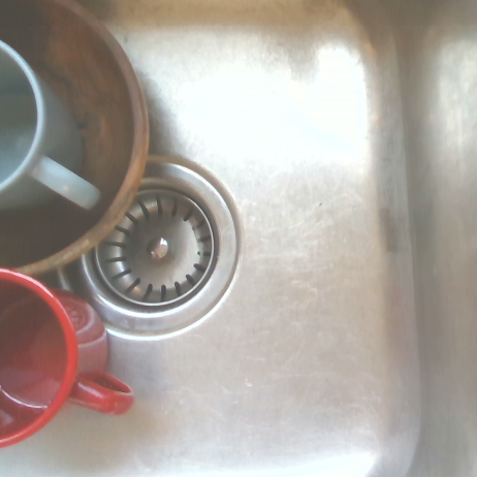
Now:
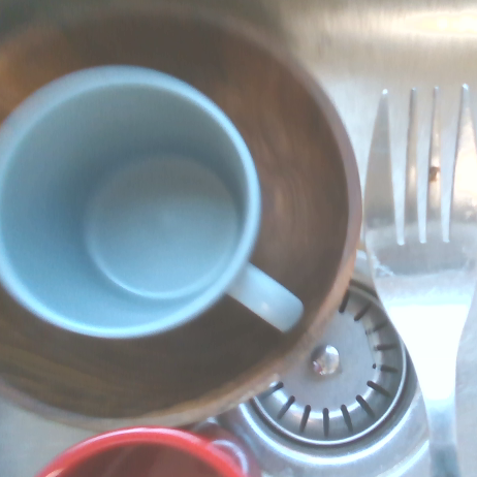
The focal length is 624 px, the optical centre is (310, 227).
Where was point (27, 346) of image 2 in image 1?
out of view
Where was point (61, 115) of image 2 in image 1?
out of view
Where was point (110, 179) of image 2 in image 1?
out of view
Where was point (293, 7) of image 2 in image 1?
out of view
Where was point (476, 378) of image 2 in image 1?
[256, 249]
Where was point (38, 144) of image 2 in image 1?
out of view
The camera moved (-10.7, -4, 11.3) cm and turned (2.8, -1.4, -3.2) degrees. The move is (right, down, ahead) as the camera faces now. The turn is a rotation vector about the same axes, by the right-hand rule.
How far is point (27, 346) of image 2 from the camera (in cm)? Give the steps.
Same point in image 1: out of view, so can't triangulate
Depth by eye ≈ 25.4 cm
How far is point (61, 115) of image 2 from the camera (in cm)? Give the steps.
Same point in image 1: out of view, so can't triangulate
Depth by eye ≈ 22.4 cm
